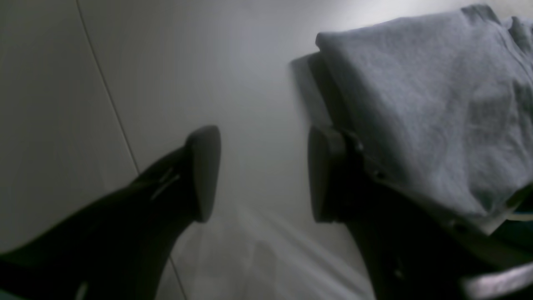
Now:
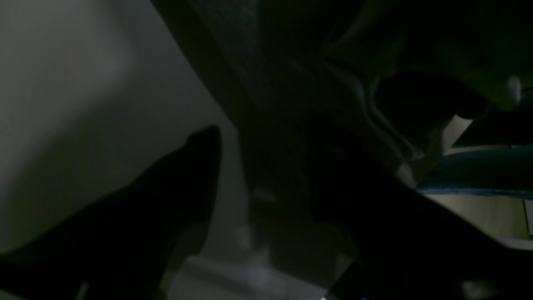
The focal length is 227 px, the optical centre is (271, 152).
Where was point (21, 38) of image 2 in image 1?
[256, 128]
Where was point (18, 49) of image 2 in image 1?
[255, 133]
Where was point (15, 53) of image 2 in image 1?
[254, 135]
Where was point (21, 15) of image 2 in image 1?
[257, 118]
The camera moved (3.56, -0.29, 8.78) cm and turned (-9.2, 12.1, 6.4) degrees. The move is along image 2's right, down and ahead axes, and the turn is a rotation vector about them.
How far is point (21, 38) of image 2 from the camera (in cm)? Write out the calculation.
In image 1: (256, 128)
Lens distortion: too large to triangulate
Depth: about 7.5 cm
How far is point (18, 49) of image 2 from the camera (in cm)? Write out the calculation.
In image 1: (255, 133)
Lens distortion: too large to triangulate
Depth: about 7.5 cm
